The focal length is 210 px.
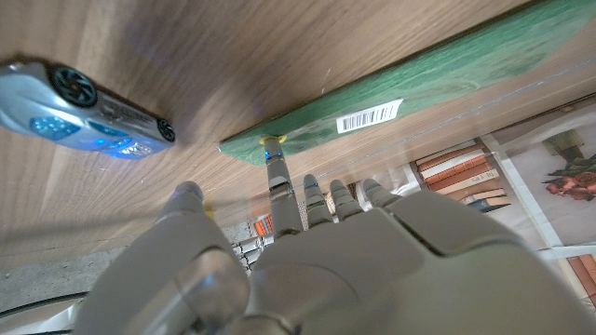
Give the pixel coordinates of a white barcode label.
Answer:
(370,117)

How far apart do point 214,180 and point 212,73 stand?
19.0 centimetres

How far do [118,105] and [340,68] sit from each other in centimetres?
12.4

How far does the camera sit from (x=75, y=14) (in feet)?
0.230

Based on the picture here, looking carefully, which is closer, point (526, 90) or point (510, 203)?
point (526, 90)

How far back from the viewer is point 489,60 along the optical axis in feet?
0.499

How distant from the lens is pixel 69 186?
18.7 centimetres

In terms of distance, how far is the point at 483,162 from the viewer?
45.0cm

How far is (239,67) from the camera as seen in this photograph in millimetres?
109

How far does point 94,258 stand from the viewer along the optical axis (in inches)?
25.06

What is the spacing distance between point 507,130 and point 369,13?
533mm

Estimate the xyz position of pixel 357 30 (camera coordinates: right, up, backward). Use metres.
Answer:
(0.033, 0.067, -0.106)

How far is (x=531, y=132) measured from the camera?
40.5 cm

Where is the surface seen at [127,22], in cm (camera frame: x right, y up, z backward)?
(-6.1, 5.1, -7.6)

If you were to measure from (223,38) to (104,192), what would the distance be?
225 mm

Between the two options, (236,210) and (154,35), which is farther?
(236,210)

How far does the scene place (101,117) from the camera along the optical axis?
9.5 centimetres

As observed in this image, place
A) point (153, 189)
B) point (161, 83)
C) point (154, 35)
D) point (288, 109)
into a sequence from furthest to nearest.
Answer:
point (153, 189) → point (288, 109) → point (161, 83) → point (154, 35)
